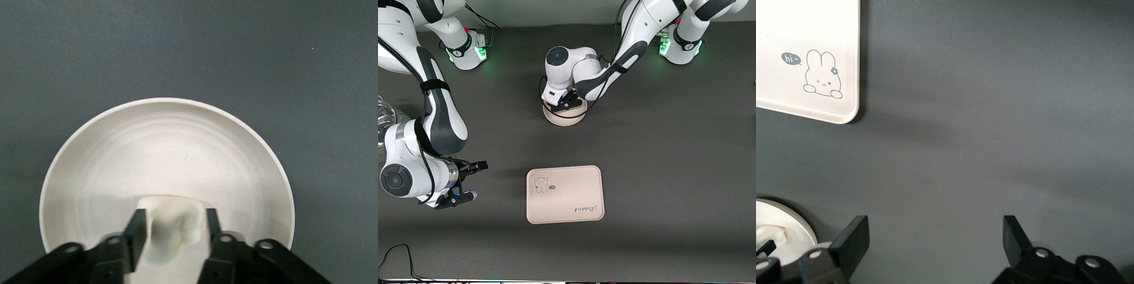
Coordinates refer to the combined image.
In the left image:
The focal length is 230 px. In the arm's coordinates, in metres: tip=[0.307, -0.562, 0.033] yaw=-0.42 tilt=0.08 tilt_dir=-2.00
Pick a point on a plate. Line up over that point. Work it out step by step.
Plate: pixel (89, 172)
Going straight down, the gripper lands at: (177, 222)
Error right in the picture ≈ -0.072 m
Error up in the picture ≈ 0.037 m
Picture right, in the arm's axes = (cos(yaw), sin(yaw)) = (cos(-0.42), sin(-0.42)) = (0.913, -0.408)
Picture up, in the arm's axes = (-sin(yaw), cos(yaw)) = (0.408, 0.913)
Move = error right × picture right + error up × picture up = -0.072 × (0.913, -0.408) + 0.037 × (0.408, 0.913) = (-0.051, 0.063) m
New position = tip + move = (0.307, -0.562) + (-0.051, 0.063) = (0.256, -0.499) m
Distance to move = √((-0.051)² + 0.063²) = 0.081 m
Lined up before the move (within 0.02 m)? 0.081 ≥ 0.02, so no
